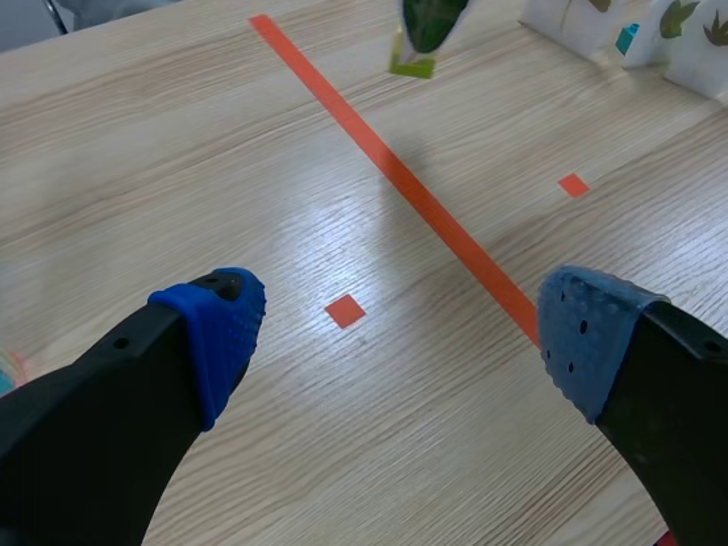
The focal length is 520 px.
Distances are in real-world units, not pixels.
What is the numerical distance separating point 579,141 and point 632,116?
0.211ft

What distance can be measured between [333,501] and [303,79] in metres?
0.348

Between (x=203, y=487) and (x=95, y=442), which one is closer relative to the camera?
(x=95, y=442)

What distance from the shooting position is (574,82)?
18.80 inches

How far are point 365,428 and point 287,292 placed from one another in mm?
103

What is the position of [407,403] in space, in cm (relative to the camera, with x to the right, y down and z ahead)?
(2.6, 7.9, 31.4)

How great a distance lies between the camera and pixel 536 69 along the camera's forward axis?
484 mm

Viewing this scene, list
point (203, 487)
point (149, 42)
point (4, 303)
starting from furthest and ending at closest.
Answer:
point (149, 42) → point (4, 303) → point (203, 487)

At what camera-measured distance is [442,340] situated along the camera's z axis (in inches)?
13.27

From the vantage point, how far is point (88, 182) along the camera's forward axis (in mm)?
387

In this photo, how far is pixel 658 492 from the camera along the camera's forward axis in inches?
3.73

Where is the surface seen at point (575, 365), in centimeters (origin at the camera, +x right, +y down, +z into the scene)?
(4.7, 2.0, 11.4)

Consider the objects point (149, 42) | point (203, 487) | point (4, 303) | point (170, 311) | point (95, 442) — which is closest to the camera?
point (95, 442)

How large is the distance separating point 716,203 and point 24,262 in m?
0.519

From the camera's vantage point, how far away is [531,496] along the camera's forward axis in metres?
0.290

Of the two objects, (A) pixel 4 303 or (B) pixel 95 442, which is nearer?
(B) pixel 95 442

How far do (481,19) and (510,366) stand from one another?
37.0 centimetres

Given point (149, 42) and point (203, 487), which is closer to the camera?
point (203, 487)

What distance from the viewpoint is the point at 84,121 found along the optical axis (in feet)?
1.376

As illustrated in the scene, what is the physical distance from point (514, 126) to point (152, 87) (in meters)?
0.314

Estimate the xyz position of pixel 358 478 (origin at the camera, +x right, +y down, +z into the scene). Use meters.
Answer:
(-0.003, 0.115, 0.291)

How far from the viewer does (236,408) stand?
30.7 centimetres

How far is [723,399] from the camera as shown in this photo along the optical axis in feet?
0.256
